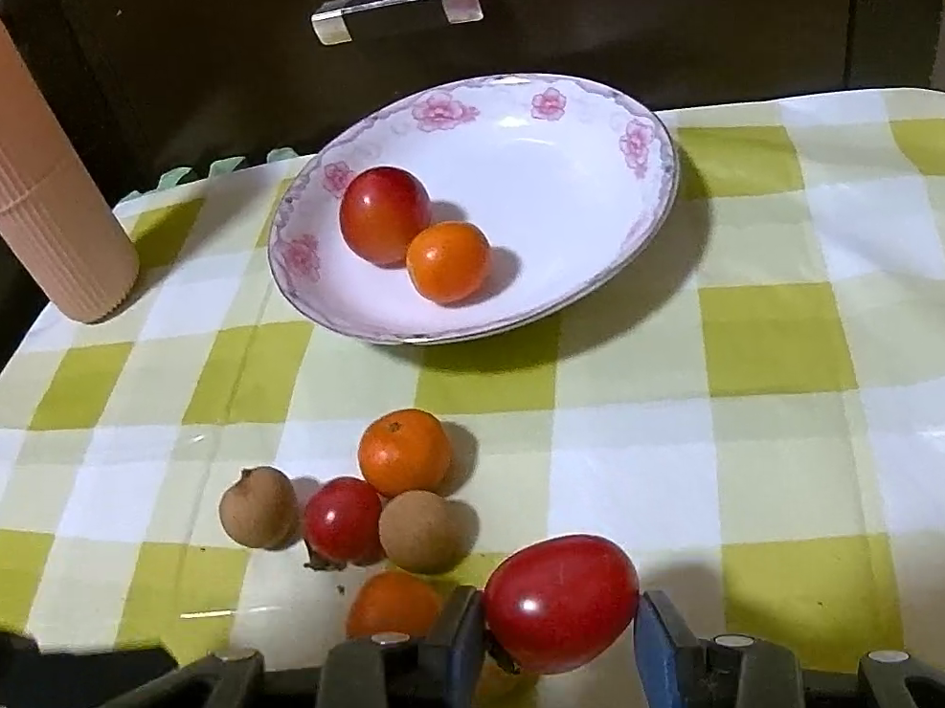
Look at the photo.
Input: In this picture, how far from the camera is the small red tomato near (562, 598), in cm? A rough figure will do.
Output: Roughly 14 cm.
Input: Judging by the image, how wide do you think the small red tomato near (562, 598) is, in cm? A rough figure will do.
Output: Roughly 3 cm.
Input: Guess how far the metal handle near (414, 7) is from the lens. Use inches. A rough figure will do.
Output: Roughly 12 in.
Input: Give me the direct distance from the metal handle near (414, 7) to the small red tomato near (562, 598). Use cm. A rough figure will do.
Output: Roughly 31 cm.
